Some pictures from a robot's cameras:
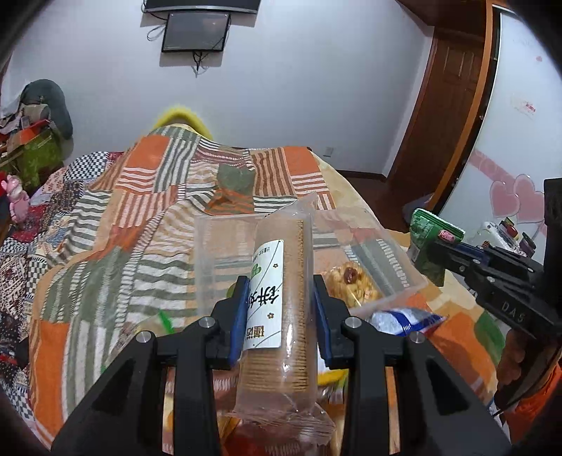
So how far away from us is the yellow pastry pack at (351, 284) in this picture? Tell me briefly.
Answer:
About 25 centimetres.
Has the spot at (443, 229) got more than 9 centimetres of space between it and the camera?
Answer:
Yep.
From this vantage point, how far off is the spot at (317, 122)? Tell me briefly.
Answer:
Close to 161 centimetres.
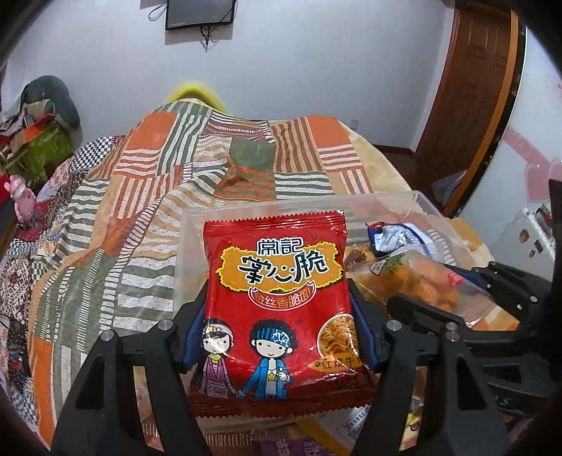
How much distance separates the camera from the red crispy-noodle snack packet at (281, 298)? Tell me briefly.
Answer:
I'd estimate 9 centimetres.
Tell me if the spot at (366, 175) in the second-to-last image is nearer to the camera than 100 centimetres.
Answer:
Nope.
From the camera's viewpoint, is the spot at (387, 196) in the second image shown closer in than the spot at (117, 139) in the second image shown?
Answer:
Yep.
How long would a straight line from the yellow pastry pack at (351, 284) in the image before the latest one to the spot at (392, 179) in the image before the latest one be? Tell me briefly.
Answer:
Approximately 228 centimetres.
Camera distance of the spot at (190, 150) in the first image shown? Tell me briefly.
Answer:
Roughly 63 centimetres.
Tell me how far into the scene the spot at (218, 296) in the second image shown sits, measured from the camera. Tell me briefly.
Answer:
Maybe 9 centimetres.
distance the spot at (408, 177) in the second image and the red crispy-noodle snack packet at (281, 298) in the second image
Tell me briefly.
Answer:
It comes to 196 centimetres.
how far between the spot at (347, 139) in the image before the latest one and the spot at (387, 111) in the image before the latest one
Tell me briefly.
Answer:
Just about 55 centimetres.
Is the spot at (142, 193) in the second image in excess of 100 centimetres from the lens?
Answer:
Nope.
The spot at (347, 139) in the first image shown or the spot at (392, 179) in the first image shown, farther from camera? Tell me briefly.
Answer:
The spot at (392, 179) in the first image shown is the more distant one.
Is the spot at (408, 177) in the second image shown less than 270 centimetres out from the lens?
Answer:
Yep.
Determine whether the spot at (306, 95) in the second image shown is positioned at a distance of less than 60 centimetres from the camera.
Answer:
Nope.
